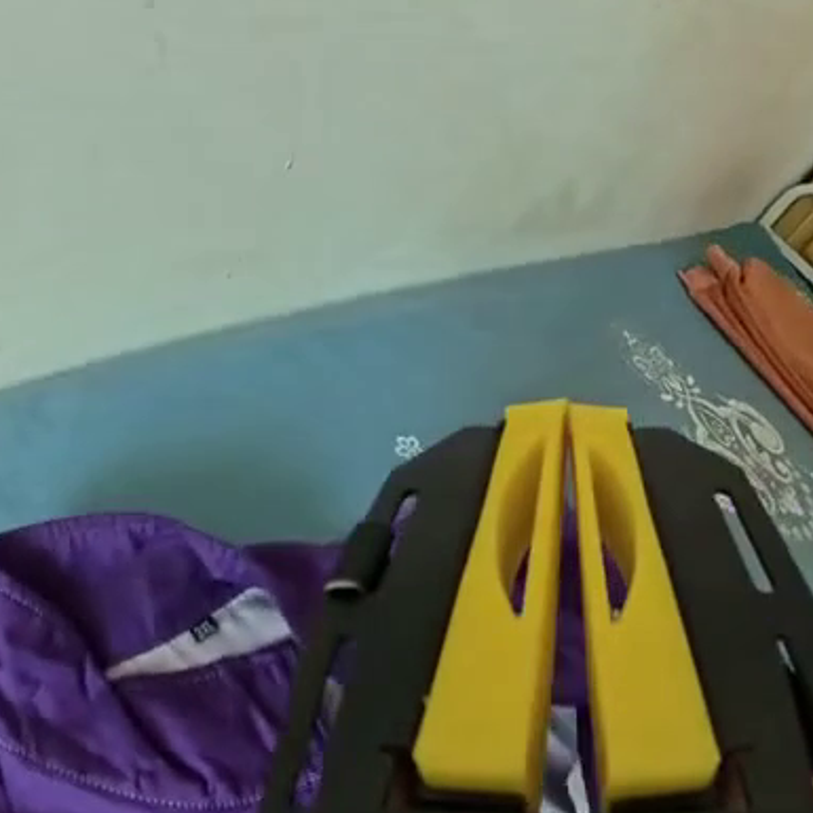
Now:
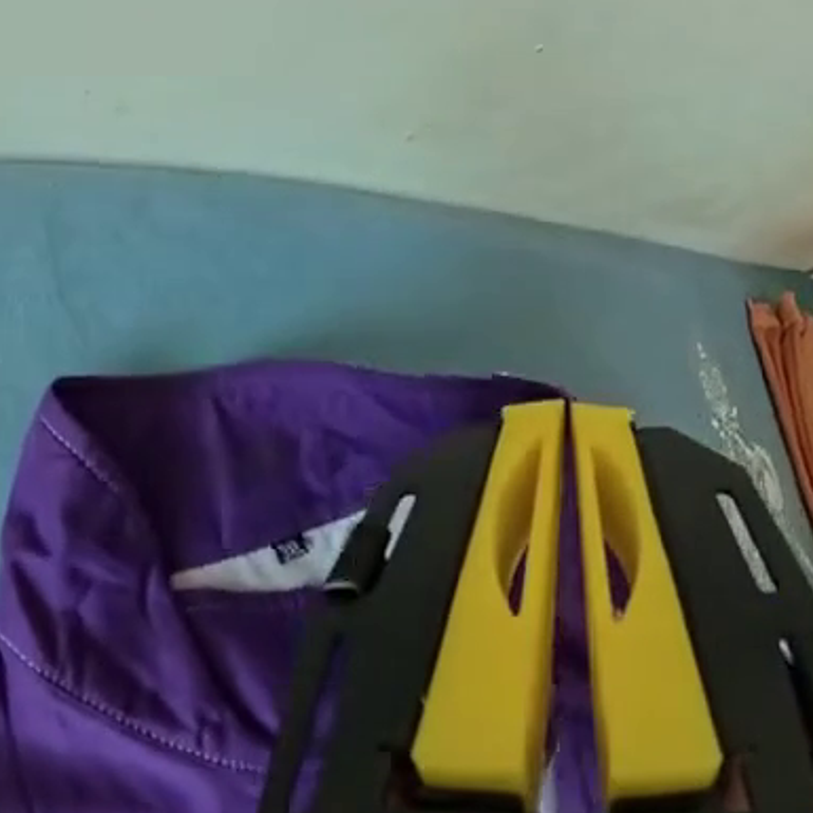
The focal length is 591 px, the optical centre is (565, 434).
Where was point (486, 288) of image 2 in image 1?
[353, 365]
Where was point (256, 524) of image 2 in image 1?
[172, 616]
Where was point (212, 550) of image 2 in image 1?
[139, 643]
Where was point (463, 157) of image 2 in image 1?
[284, 268]
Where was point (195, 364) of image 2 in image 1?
[100, 510]
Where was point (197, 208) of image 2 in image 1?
[79, 397]
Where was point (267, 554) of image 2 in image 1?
[185, 637]
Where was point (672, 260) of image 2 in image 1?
[572, 268]
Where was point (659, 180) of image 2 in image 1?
[495, 204]
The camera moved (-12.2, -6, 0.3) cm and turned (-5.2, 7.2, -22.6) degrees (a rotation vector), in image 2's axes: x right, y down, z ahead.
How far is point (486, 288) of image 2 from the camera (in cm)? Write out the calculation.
Match in image 1: (353, 365)
Lens distortion: too large to triangulate
Depth ≈ 41.0 cm
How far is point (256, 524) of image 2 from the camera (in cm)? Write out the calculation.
Match in image 1: (172, 616)
Lens distortion: too large to triangulate
Depth ≈ 23.2 cm
